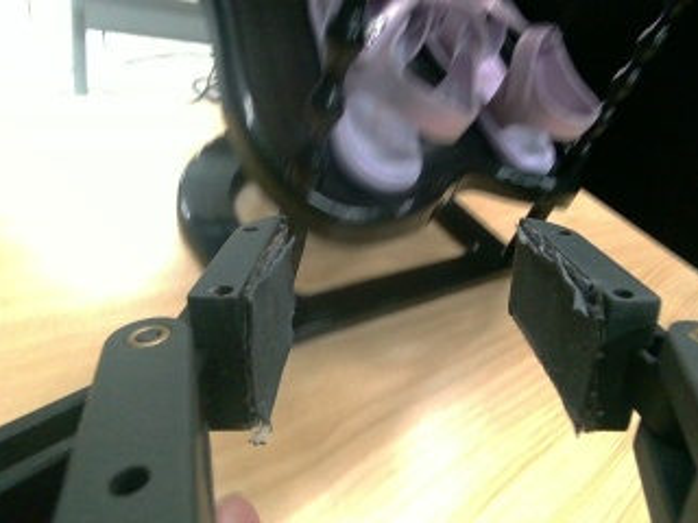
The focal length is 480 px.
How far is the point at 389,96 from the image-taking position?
225 mm

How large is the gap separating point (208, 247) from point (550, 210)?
262 mm

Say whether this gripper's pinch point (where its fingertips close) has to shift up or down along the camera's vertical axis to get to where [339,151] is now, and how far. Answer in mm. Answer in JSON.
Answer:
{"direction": "up", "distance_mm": 50}

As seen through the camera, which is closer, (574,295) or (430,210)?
(574,295)

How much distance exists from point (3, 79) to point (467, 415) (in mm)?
1878

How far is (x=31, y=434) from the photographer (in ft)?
0.215

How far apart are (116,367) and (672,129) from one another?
1.286m

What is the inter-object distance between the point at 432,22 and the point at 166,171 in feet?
0.790

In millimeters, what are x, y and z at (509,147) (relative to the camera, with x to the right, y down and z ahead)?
(108, -77, 314)

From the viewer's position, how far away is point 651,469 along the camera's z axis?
0.068 m

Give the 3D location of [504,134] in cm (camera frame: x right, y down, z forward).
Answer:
(10.5, -8.6, 31.4)

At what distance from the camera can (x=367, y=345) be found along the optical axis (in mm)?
303

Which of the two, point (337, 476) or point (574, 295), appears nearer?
point (574, 295)

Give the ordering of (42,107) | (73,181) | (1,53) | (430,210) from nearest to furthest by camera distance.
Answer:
1. (430,210)
2. (73,181)
3. (42,107)
4. (1,53)

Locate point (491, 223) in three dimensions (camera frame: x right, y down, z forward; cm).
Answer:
(14.9, -4.0, 48.7)

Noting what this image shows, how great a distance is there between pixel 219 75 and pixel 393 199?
103mm

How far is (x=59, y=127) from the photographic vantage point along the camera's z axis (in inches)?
15.17

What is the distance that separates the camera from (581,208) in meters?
0.595

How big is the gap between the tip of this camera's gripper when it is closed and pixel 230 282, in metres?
0.042

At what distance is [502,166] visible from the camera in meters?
0.306

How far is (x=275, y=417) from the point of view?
0.246 meters

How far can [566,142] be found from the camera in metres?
0.369

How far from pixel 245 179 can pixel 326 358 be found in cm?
18.7

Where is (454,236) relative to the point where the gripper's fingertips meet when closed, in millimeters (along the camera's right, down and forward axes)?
(89, -19, 330)

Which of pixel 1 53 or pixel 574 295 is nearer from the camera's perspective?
pixel 574 295

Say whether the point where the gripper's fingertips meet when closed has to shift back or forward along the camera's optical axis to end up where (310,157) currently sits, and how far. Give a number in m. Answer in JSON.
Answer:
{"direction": "forward", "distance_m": 0.101}

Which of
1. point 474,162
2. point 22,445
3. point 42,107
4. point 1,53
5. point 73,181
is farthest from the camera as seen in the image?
point 1,53
